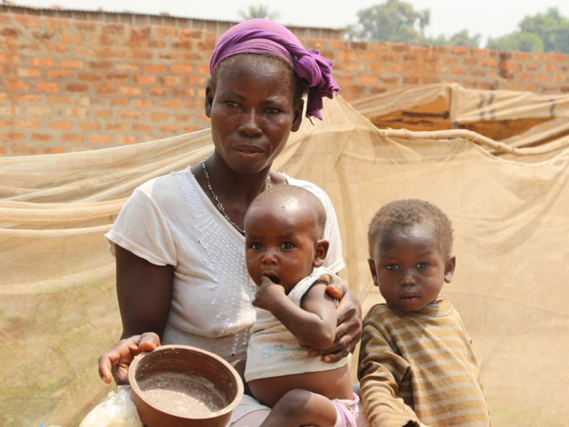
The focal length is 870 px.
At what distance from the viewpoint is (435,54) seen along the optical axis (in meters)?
8.84

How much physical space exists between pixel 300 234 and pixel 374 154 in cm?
202

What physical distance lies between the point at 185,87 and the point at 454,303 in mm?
4141

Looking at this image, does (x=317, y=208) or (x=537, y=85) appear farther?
(x=537, y=85)

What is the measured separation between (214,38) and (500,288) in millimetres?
4168

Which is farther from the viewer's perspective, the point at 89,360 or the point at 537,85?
the point at 537,85

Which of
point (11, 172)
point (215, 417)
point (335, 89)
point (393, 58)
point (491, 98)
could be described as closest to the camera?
point (215, 417)

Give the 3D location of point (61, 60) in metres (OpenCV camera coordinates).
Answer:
(-1.91, -1.31, 7.55)

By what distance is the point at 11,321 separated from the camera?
3.01 m

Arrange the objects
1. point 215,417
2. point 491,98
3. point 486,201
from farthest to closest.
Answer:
point 491,98 → point 486,201 → point 215,417

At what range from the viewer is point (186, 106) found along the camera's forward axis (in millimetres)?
7889

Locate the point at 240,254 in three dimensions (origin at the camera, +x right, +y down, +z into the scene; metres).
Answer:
(-0.12, 0.11, 2.36)

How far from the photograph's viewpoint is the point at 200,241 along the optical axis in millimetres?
2337

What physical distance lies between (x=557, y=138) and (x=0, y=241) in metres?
4.15

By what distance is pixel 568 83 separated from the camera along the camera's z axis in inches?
383

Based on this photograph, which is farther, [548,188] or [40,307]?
[548,188]

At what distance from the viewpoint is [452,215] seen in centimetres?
452

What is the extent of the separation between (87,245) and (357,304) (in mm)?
1259

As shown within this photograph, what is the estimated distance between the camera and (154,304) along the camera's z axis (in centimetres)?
227

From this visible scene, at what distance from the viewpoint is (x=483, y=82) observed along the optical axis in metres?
9.18

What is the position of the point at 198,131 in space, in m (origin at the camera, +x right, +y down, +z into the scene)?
(-0.35, -0.33, 3.55)

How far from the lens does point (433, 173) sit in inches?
176

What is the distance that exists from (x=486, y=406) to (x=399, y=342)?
330 mm
